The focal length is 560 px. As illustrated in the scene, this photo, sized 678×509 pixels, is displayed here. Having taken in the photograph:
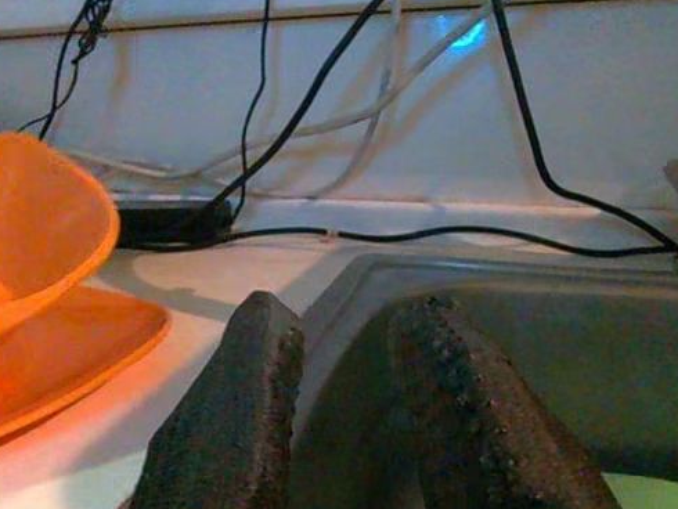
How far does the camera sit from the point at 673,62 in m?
0.429

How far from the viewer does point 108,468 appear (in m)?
0.183

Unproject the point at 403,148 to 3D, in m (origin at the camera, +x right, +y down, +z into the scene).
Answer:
(0.056, -0.092, 0.493)

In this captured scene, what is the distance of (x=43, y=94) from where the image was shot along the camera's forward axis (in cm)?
56.9

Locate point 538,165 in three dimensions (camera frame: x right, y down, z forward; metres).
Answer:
(0.141, -0.063, 0.402)

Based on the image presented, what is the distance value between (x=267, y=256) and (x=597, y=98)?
28.9cm

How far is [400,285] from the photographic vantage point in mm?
394

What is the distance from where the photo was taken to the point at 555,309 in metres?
0.399

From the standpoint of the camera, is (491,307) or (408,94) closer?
(491,307)

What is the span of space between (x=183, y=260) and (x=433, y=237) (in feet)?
0.711

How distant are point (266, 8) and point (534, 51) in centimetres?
22.3

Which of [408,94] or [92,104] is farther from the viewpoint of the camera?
[92,104]

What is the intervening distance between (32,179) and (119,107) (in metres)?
0.291

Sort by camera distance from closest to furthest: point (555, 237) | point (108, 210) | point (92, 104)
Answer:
point (108, 210), point (555, 237), point (92, 104)

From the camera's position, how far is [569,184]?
0.469 m

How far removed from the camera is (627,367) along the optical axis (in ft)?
1.302

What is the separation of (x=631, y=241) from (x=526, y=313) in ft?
0.406

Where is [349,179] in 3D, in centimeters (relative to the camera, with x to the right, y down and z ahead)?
(0.9, -6.9, 51.3)

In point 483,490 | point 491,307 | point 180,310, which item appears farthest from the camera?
point 491,307

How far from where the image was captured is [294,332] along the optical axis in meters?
0.091

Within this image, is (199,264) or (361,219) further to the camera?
(361,219)

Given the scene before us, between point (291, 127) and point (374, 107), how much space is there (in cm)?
6.9

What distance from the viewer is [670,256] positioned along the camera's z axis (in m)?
0.444
